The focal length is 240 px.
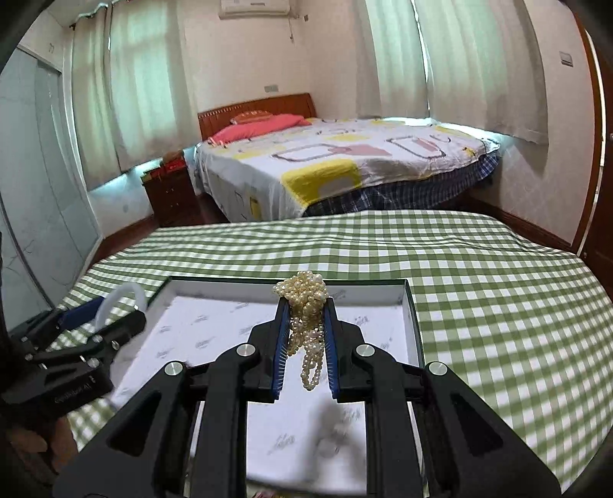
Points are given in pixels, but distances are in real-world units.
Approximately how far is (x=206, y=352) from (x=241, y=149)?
120.3cm

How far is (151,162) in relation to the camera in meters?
1.94

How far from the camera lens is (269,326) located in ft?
0.31

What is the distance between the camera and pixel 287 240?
0.43 meters

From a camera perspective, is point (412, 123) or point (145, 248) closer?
point (145, 248)

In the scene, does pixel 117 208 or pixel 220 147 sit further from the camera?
pixel 117 208

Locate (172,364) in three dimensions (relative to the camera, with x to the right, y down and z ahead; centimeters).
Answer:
(-4.6, 4.1, 6.5)

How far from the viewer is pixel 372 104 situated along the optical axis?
1748mm

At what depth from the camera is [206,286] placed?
1.009 ft

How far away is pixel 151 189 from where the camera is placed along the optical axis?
5.835ft

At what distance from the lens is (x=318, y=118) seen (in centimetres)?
255.2

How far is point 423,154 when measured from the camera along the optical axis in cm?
80.9

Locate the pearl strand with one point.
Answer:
(305, 307)

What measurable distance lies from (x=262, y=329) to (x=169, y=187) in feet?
7.35

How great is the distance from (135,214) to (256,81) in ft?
6.62

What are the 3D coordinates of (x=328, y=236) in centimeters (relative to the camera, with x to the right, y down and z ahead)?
(4.1, -2.0, 43.3)

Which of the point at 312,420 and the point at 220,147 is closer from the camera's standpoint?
the point at 312,420

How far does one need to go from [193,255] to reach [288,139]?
1023mm
